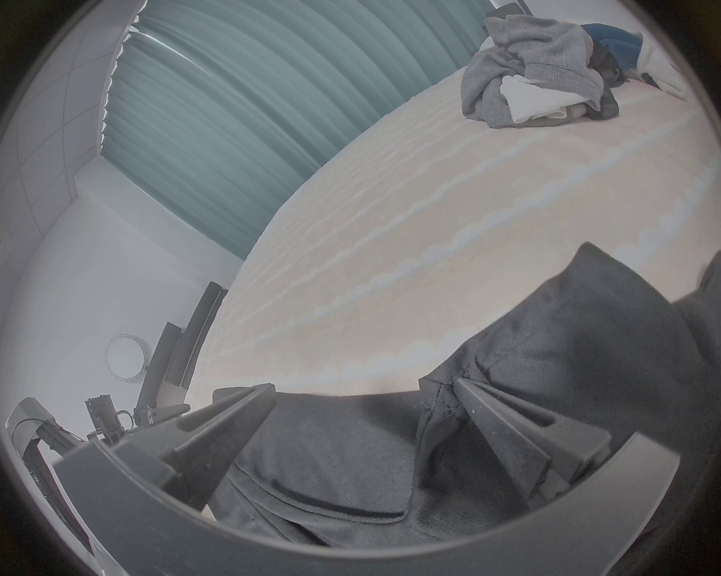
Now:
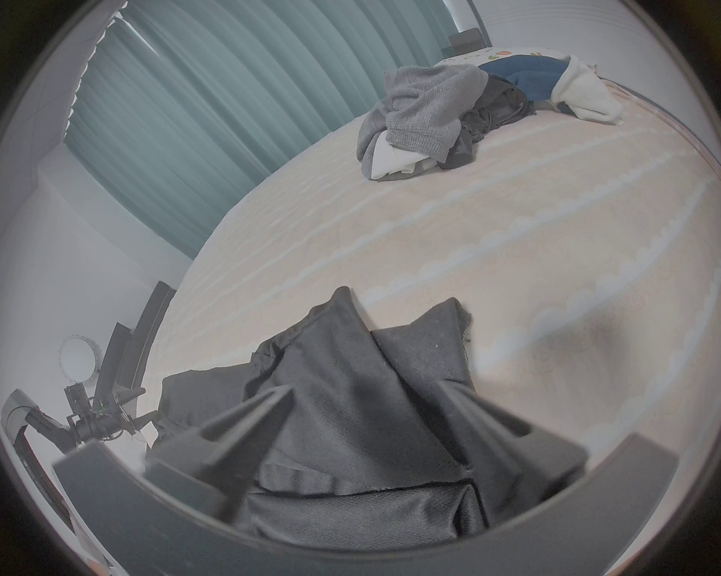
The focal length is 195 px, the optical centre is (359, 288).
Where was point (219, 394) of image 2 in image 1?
[317, 443]
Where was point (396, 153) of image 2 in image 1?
[543, 94]
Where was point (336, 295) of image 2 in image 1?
[583, 257]
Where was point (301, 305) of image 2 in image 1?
[491, 283]
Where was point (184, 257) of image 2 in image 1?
[236, 258]
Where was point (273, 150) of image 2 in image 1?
[323, 143]
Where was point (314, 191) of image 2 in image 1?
[409, 153]
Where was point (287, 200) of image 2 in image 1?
[365, 172]
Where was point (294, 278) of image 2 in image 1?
[447, 244]
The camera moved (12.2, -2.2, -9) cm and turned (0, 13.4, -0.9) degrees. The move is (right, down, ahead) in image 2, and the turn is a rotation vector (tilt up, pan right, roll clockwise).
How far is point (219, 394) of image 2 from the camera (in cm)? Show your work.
In image 1: (317, 443)
Lens distortion: too large to triangulate
Depth ≈ 20.0 cm
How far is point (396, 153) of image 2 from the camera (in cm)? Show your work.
In image 1: (543, 94)
Lens distortion: too large to triangulate
Depth ≈ 22.2 cm
